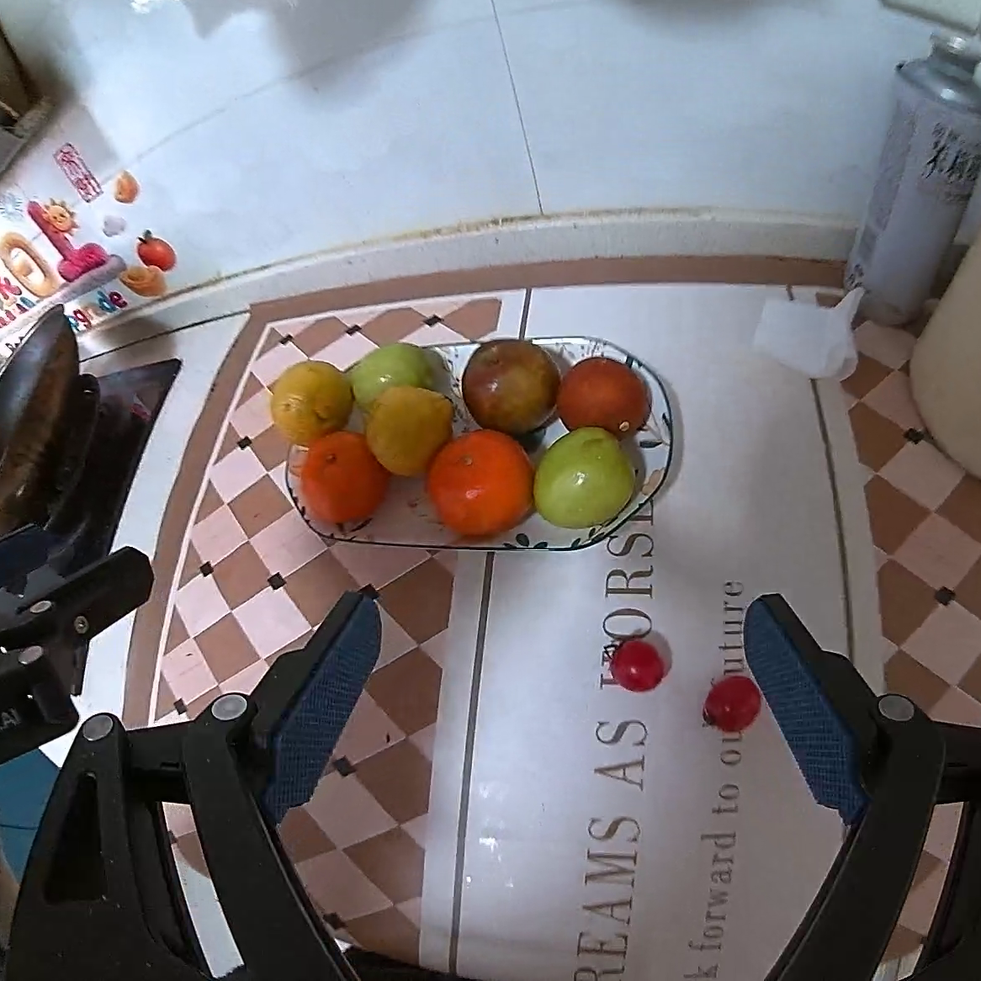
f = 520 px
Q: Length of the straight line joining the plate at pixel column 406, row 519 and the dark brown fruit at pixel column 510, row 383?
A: 115 mm
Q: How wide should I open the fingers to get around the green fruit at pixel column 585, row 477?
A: 57 mm
